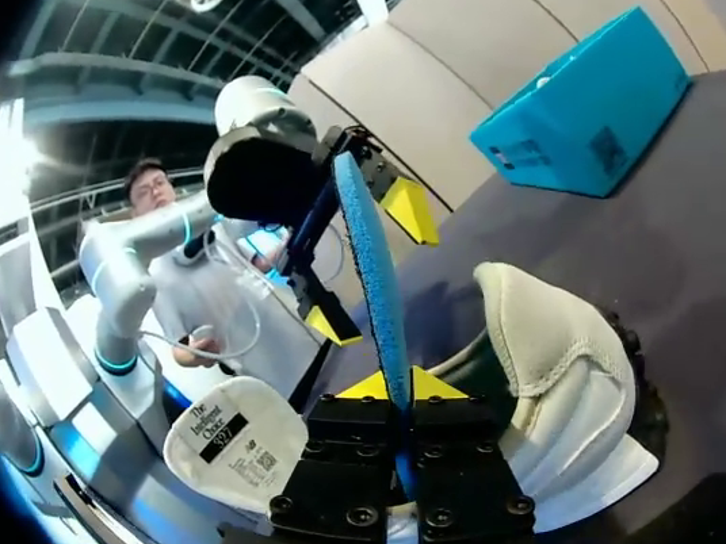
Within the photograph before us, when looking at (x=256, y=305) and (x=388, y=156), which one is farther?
(x=388, y=156)

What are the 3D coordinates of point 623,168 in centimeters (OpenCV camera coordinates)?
(28.0, -11.4, 19.8)

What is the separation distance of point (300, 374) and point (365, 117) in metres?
1.332

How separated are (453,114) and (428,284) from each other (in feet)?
4.586

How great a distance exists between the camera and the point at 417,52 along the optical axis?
1398 mm

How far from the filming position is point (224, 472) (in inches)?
3.91

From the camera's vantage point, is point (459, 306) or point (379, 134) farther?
point (379, 134)

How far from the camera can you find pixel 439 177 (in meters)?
1.493

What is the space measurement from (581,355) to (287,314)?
2.806 feet

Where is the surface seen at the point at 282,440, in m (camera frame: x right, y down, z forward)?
(-0.043, 0.083, 0.121)

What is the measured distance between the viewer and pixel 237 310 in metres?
0.806

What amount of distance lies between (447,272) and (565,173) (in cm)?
26.7

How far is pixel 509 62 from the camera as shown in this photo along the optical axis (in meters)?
1.218

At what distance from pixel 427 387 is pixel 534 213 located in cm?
36.3

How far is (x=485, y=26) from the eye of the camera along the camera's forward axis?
1.136 metres

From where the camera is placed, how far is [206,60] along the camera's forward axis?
3.305 meters

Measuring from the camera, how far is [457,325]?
328 mm

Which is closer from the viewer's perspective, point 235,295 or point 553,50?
point 235,295

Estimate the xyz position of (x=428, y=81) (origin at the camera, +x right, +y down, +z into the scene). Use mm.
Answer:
(361, -1160, 1424)

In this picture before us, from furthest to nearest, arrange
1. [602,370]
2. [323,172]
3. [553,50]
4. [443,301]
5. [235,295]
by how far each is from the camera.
[553,50] → [235,295] → [443,301] → [323,172] → [602,370]

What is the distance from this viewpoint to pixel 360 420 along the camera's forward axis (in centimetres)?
7.4

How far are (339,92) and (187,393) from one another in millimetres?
2701

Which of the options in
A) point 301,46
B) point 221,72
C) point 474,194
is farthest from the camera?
point 301,46
